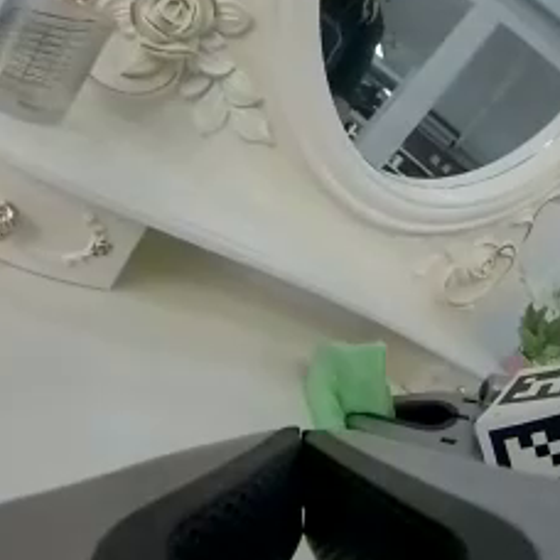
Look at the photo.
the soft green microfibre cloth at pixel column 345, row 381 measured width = 7 cm
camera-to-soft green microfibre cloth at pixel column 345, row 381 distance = 32 cm
